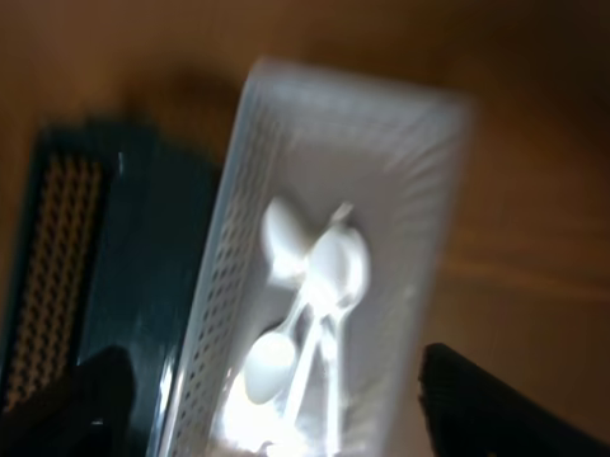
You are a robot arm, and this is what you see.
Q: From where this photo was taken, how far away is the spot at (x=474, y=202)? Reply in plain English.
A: Relative to the camera, the spot at (x=474, y=202) sits at a depth of 327 mm.
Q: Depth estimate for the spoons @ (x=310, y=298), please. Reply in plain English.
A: From the look of it, the spoons @ (x=310, y=298) are 336 mm from the camera.
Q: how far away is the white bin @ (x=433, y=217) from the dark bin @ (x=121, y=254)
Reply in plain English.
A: The straight-line distance between the dark bin @ (x=121, y=254) and the white bin @ (x=433, y=217) is 259 mm.
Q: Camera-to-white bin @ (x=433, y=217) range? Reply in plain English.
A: The depth of the white bin @ (x=433, y=217) is 330 mm.
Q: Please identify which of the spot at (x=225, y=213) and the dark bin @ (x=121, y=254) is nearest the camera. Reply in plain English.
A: Of the spot at (x=225, y=213) and the dark bin @ (x=121, y=254), the one in front from the camera's view is the spot at (x=225, y=213).
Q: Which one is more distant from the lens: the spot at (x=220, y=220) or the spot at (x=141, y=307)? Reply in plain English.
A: Between the spot at (x=220, y=220) and the spot at (x=141, y=307), the object deeper in the scene is the spot at (x=141, y=307).
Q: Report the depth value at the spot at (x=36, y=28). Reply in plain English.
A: From where the picture was taken, the spot at (x=36, y=28) is about 358 mm away.
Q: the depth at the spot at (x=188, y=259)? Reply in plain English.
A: The depth of the spot at (x=188, y=259) is 336 mm.
